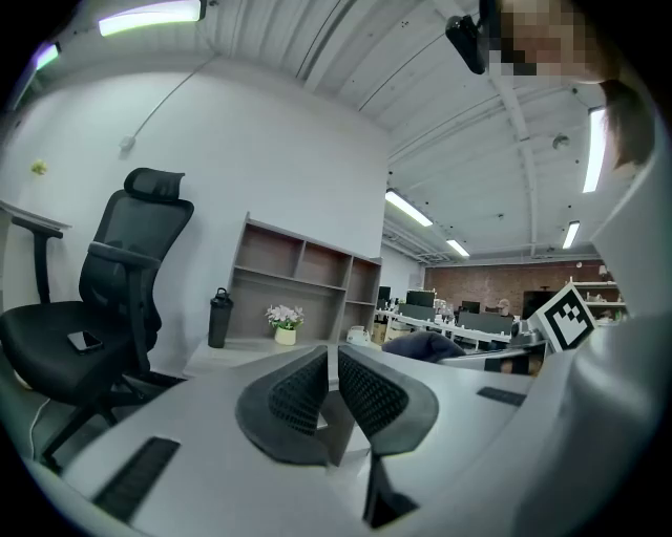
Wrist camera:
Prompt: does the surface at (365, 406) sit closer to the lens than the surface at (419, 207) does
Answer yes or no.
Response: Yes

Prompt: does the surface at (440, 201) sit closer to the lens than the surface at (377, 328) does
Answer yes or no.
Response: Yes

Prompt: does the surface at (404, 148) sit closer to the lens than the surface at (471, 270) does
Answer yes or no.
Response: Yes

